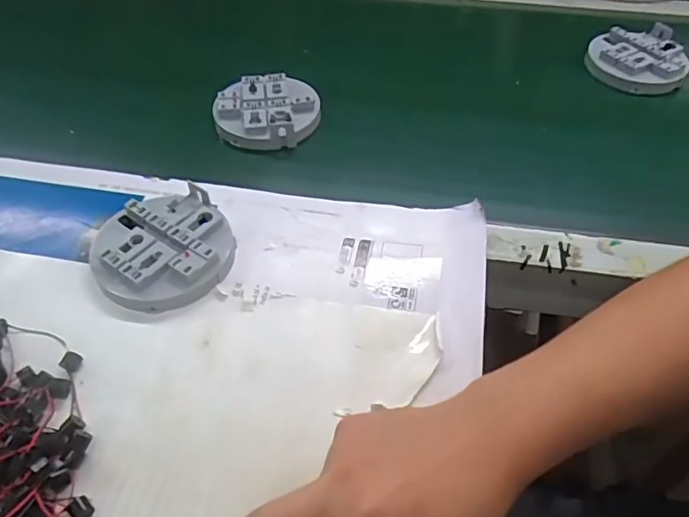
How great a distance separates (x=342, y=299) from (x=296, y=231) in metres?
0.074

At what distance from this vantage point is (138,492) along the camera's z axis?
0.324m

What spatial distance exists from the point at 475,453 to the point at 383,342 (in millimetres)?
129

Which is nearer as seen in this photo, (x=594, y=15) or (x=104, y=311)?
(x=104, y=311)

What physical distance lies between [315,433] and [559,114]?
0.418 metres

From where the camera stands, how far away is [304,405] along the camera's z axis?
359 mm

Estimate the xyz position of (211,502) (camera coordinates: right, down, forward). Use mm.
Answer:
(-75, 137, 320)

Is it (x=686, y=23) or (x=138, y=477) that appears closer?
(x=138, y=477)

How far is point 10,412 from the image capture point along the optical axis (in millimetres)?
341

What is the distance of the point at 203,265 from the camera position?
1.325 ft

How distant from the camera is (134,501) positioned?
32.0 cm

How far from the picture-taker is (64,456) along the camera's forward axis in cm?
33.0

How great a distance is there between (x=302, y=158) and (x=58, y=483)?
13.03 inches

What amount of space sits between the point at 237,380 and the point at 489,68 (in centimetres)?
48.9

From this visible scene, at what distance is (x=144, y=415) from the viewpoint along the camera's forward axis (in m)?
0.354

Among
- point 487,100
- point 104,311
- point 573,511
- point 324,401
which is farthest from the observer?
point 487,100

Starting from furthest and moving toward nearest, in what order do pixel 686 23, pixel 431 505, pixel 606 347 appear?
pixel 686 23 → pixel 606 347 → pixel 431 505

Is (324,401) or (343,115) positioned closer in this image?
(324,401)

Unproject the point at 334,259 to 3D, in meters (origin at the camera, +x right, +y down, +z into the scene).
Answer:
(-0.007, 0.001, 0.438)

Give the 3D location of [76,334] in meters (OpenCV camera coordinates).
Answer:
(-0.185, 0.052, 0.393)

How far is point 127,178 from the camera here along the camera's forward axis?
0.491m

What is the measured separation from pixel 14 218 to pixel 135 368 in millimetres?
208

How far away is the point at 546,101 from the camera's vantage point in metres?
0.590
